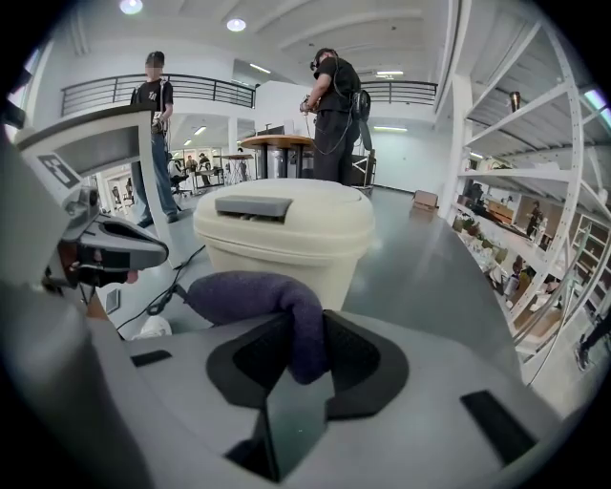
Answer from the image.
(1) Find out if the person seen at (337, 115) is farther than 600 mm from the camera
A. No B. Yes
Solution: B
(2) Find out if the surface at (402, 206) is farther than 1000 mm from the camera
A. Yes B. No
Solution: A
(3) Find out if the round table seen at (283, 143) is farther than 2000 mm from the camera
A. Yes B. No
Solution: B
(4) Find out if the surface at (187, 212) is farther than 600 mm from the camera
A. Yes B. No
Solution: A
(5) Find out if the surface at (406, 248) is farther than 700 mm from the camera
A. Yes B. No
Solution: A
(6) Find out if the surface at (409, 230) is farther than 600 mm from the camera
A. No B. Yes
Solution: B
